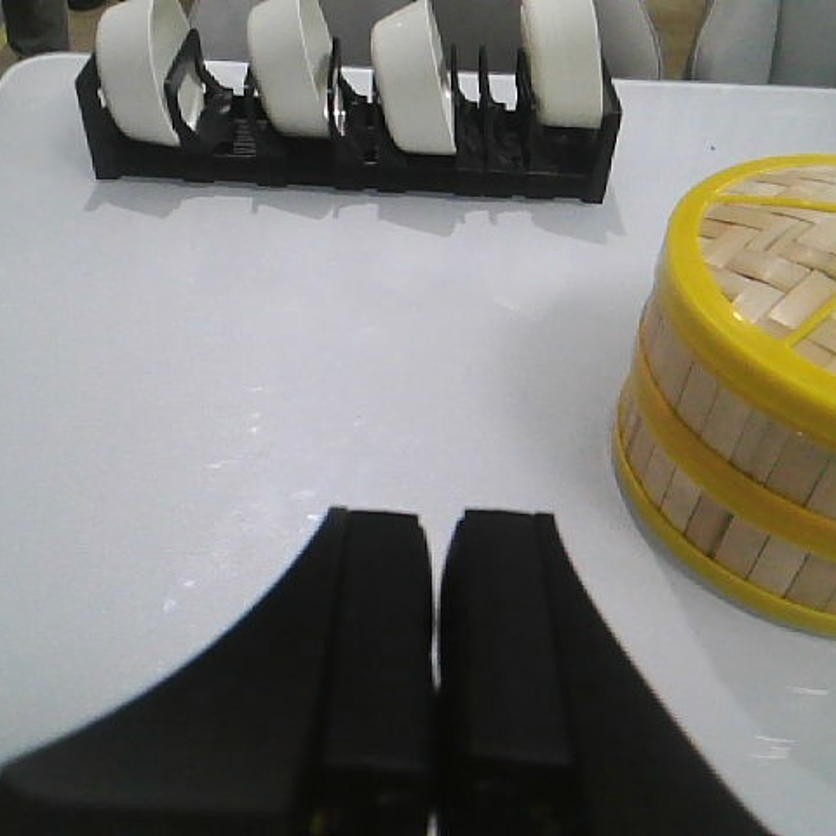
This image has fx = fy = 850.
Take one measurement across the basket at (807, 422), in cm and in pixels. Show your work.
True span ≈ 24.6 cm
Edges: (804, 155), (804, 627)
Span in the image = 627 - 155 = 472 px
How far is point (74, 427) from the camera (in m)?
0.485
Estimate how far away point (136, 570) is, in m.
0.421
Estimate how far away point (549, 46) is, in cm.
62.2
